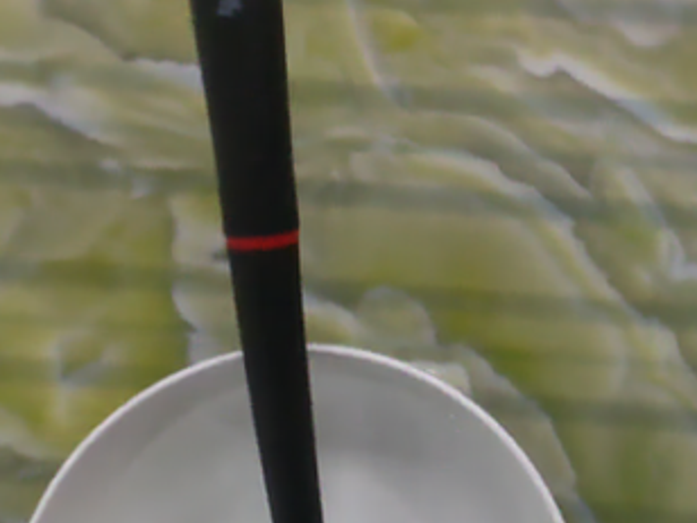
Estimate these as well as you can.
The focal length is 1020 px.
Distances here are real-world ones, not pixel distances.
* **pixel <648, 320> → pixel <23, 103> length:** 26.5 cm.
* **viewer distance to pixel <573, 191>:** 40.2 cm.
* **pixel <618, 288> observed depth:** 39.8 cm.
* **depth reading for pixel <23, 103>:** 42.5 cm.
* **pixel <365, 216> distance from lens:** 40.9 cm.
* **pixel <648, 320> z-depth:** 39.6 cm.
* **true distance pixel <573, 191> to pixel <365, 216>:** 8.3 cm.
